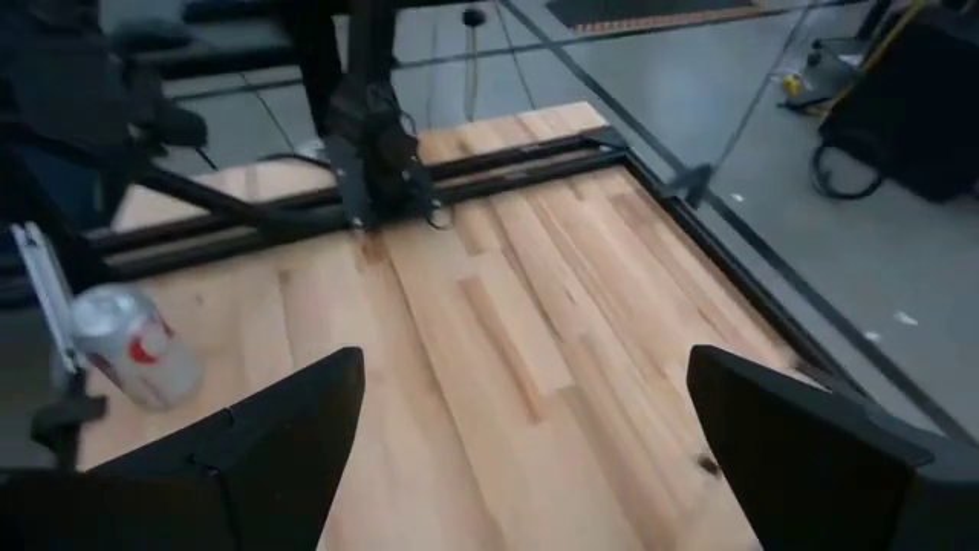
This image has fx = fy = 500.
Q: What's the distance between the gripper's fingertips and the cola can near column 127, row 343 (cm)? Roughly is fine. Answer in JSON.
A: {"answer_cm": 43}
